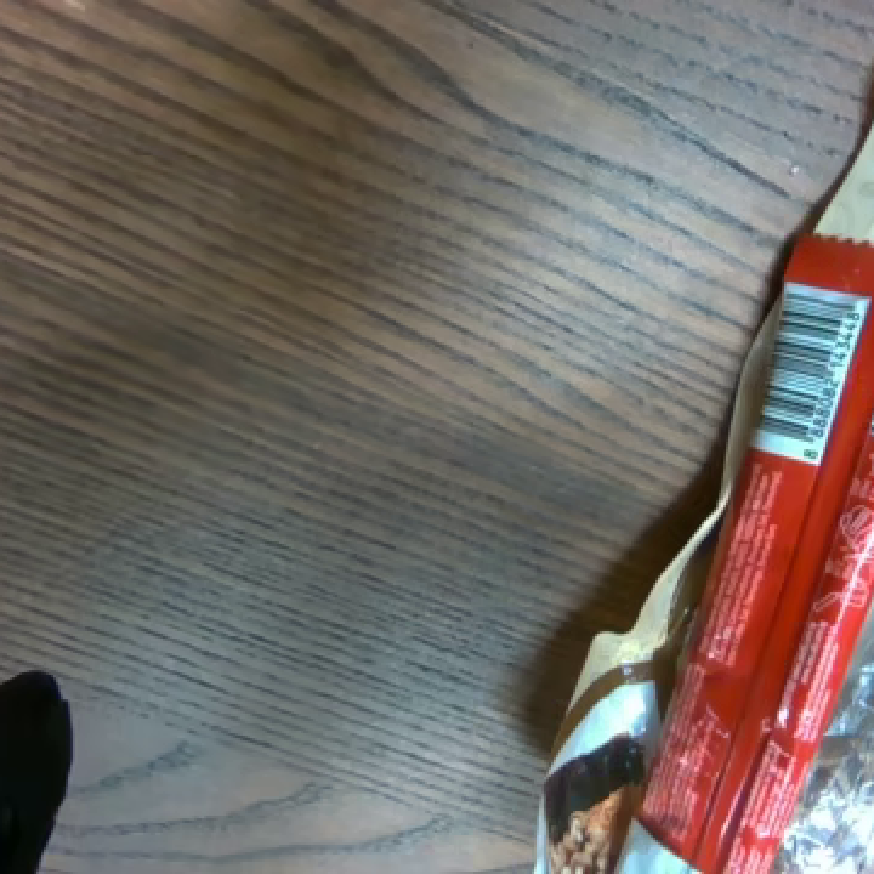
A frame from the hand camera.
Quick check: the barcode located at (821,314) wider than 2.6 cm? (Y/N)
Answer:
N
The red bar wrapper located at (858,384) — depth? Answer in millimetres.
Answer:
144 mm
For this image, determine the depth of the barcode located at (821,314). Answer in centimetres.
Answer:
14.9 cm
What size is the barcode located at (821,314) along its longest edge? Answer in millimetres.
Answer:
32 mm
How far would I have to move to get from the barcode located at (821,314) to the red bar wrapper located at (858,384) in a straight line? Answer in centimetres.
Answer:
1.5 cm
